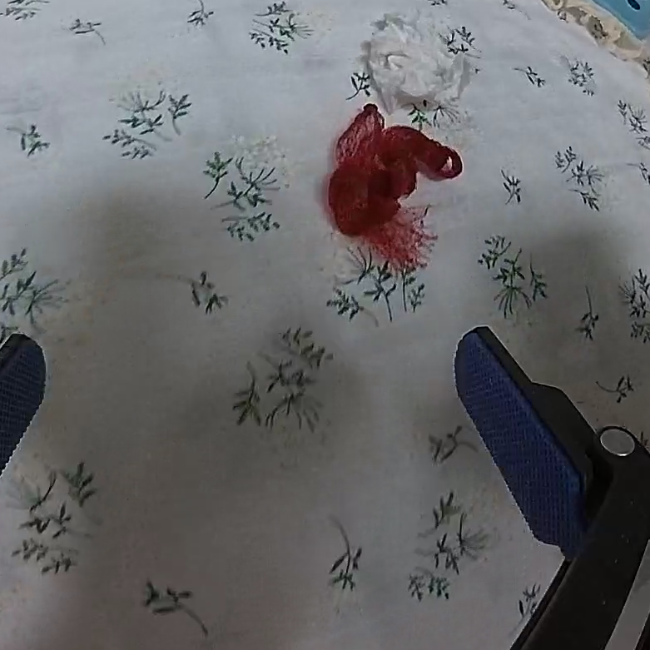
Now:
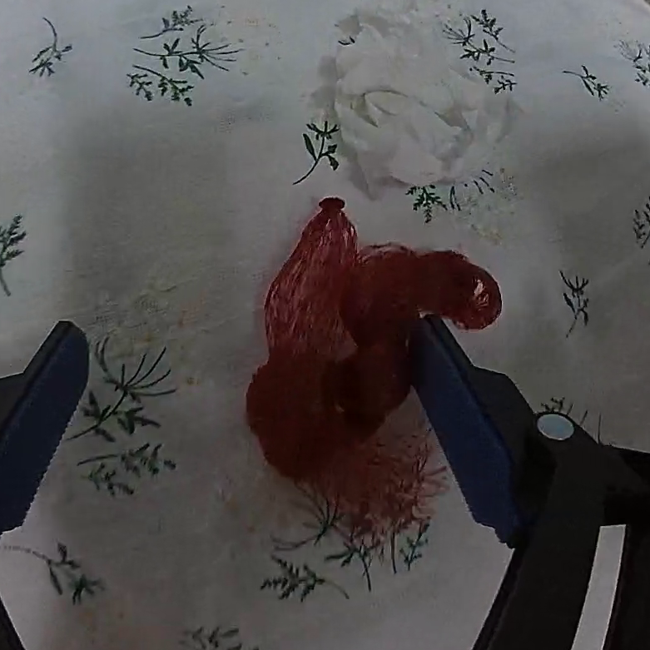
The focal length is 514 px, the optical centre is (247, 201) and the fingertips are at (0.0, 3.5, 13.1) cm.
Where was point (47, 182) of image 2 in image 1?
[201, 80]
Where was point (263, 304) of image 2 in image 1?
[333, 150]
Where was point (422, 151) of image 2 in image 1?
[419, 84]
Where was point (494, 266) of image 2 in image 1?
[459, 157]
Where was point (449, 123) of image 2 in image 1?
[436, 75]
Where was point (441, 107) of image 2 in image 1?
[433, 68]
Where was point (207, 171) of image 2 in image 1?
[298, 87]
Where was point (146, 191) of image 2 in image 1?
[263, 92]
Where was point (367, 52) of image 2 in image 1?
[390, 36]
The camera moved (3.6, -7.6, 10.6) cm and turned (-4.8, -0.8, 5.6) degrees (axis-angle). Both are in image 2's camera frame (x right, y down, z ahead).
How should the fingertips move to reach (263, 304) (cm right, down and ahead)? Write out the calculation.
Same point in image 1: (333, 150)
Lens distortion: small
Corrected for the turn = (333, 150) rotated by (4.8, 0.8, -5.6) degrees = (334, 97)
Shift in y = 97 - 304 = -207 px
Pixels from centre = 97 - 201 = -104 px
Depth = (focal length * move down - pixels from centre * move ahead) / shift = (514 * (-7.6) - (-104) * 10.6) / (-207) = (-3906.4 - (-1102.4)) / (-207) = -2804 / (-207) = 13.5 cm
Right of the camera = (x - centre x) * depth / focal length = (263 - 247) * 13.5 / 514 = 0.4 cm
Down from the camera = (y - centre y) * depth / focal length = (304 - 201) * 13.5 / 514 = 2.7 cm
From the fingertips = (right, down, depth) - fingertips = (0.4, 2.7, 13.5) - (0.0, 3.5, 13.1) = (0.4, -0.8, 0.4) cm
Between the fingers? maybe
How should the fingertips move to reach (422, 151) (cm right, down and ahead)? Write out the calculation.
Same point in image 1: (419, 84)
Lens distortion: too large to triangulate
Depth by eye ~ 13.6 cm
Right of the camera ~ 4.8 cm
Down from the camera ~ -1.4 cm
From the fingertips = (right, down, depth) - fingertips = (4.8, -1.4, 13.6) - (0.0, 3.5, 13.1) = (4.8, -4.9, 0.5) cm
Between the fingers? no
